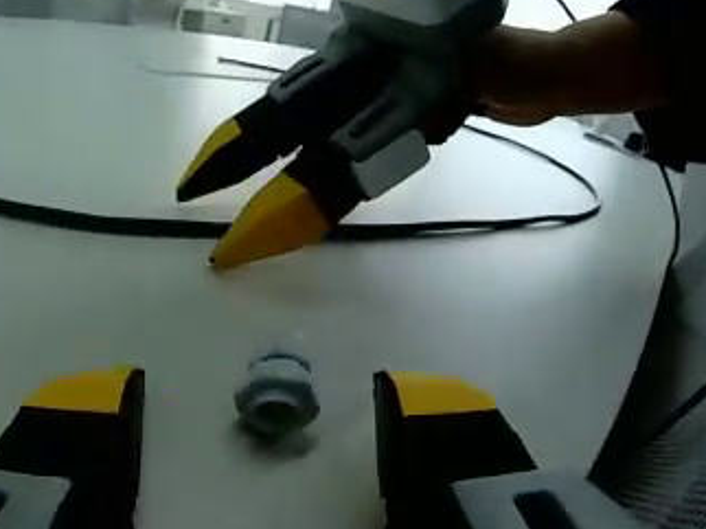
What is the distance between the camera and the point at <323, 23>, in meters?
~2.359 meters

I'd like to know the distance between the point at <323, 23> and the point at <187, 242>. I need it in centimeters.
~253.4 centimeters

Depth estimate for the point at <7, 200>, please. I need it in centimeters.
~17.1 centimeters

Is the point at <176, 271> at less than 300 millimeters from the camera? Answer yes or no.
Yes

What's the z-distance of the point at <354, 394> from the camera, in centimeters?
~15.8 centimeters

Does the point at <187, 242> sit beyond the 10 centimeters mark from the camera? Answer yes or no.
Yes

